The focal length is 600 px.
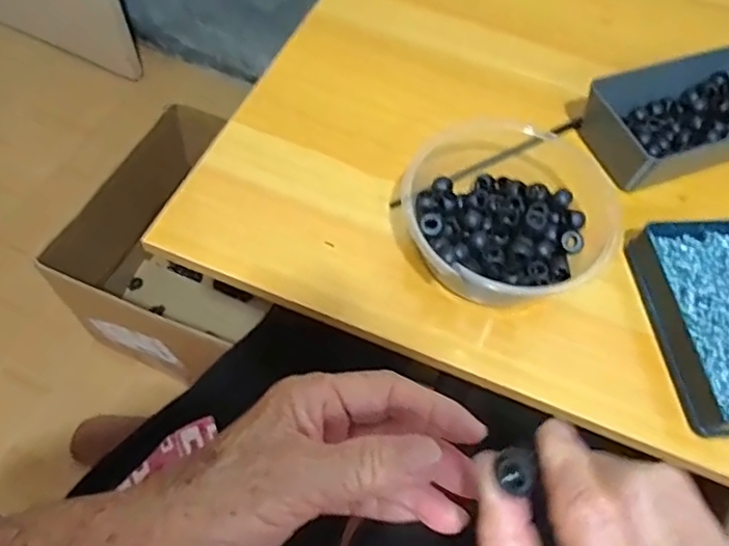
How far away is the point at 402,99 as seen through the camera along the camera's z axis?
1.684 ft

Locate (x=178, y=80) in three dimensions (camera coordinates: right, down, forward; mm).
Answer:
(-384, -398, 1227)

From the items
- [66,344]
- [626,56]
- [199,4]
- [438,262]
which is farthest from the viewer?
[199,4]

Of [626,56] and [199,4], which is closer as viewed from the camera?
[626,56]

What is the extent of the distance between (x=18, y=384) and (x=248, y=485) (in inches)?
31.18

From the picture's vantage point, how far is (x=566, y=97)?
20.96 inches

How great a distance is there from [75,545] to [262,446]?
0.253 ft

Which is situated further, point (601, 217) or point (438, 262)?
point (601, 217)

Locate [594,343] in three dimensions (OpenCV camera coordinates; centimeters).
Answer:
(17.0, 5.1, 44.8)

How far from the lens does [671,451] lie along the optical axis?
40.7 centimetres

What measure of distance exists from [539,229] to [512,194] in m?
0.036

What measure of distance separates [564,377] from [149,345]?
1.737 ft

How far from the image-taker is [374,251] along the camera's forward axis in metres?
0.443

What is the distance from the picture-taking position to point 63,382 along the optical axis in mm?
894

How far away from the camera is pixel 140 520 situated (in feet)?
0.773

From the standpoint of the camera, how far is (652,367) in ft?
1.433

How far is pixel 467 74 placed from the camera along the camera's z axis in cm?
53.1

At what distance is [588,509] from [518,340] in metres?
0.250

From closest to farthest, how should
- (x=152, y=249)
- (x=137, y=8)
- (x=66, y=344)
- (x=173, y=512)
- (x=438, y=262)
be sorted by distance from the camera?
(x=173, y=512)
(x=438, y=262)
(x=152, y=249)
(x=66, y=344)
(x=137, y=8)

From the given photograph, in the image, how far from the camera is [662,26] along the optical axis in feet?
1.918

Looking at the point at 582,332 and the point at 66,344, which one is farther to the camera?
the point at 66,344

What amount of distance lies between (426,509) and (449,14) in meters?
0.445

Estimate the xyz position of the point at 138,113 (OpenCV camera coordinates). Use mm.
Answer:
(-450, -319, 1193)
